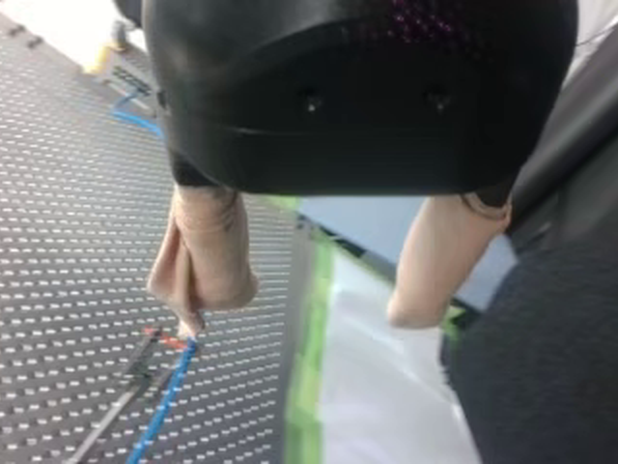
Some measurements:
Tell me how far into the scene the surface at column 578, row 381 sits, measured from the camera. Reply in plain English.
Answer:
Maybe 0.832 meters.
How far back from the lens is the surface at column 582, row 327? Reply in plain English.
Answer:
Its depth is about 0.860 meters.
Range to the surface at column 62, row 256? Reply in plain English.
Answer:
It's about 0.606 meters away.
please estimate depth for the surface at column 429, row 441
Reply in plain English.
Answer:
0.801 meters.
Estimate the distance from the camera to the surface at column 147, row 184. Reply in plain English.
Answer:
Around 0.806 meters.
